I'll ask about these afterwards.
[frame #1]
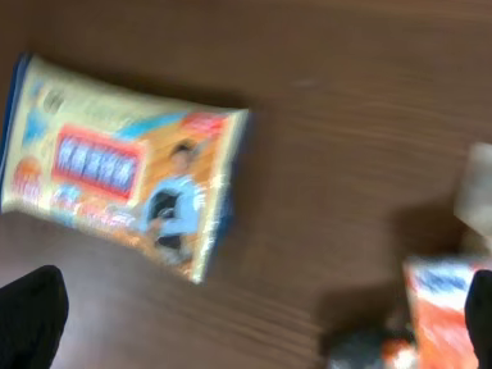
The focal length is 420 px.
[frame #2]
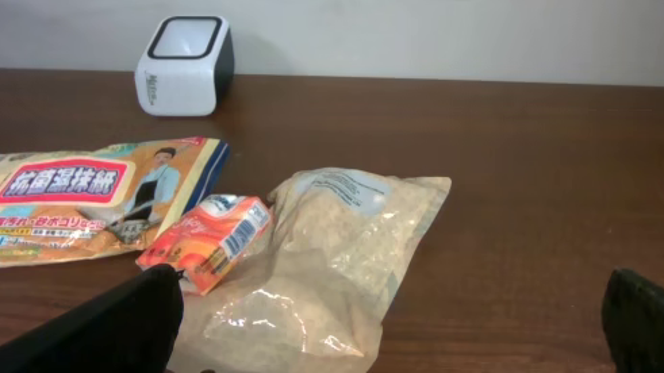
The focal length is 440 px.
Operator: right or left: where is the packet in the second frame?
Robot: left
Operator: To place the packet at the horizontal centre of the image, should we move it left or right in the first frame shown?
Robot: right
